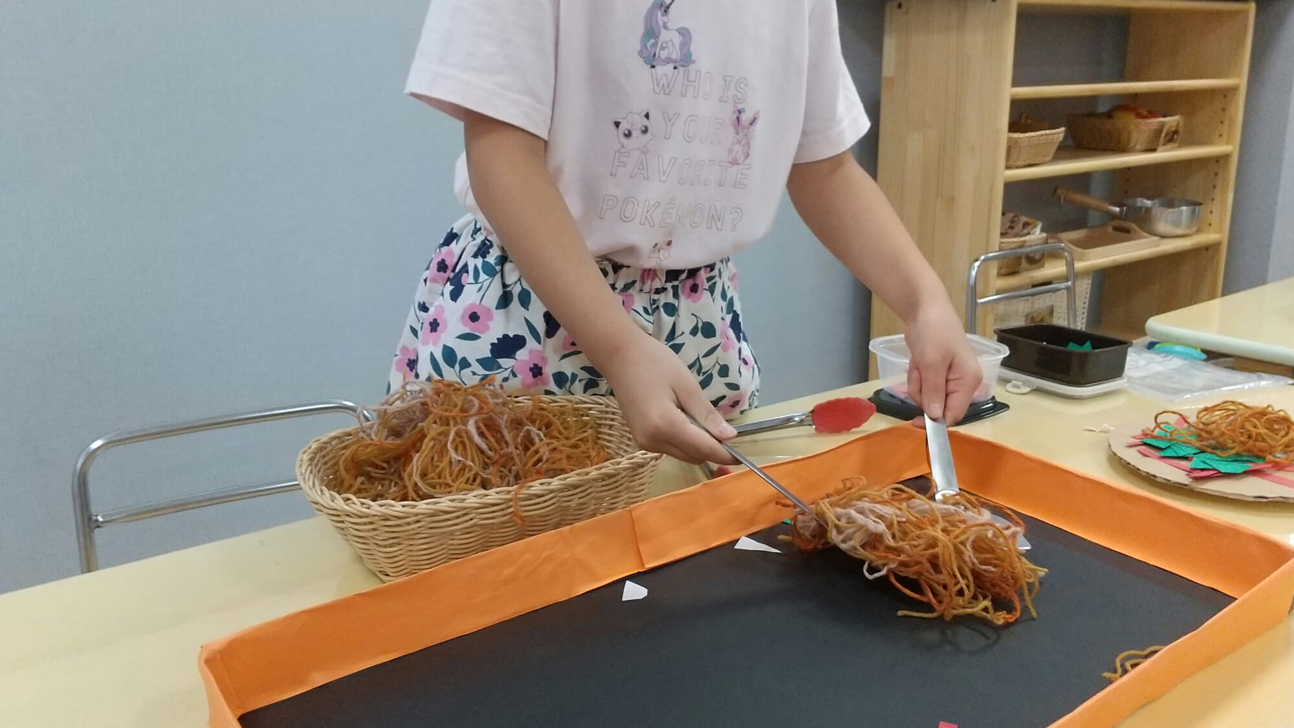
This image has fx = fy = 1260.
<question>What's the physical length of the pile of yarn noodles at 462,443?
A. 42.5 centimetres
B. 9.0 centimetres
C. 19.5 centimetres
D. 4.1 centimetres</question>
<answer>C</answer>
